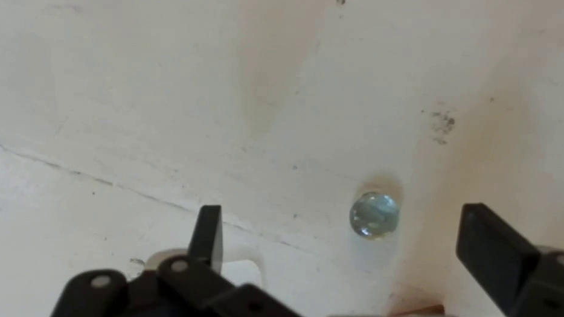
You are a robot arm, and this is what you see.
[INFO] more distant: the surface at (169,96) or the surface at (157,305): the surface at (169,96)
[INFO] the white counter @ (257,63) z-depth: 0.17 metres
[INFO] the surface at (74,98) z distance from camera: 0.17 metres
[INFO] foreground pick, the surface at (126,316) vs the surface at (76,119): the surface at (126,316)
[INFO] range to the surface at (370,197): 0.18 metres
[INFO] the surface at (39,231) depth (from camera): 0.18 metres
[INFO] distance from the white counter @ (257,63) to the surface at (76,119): 0.08 metres
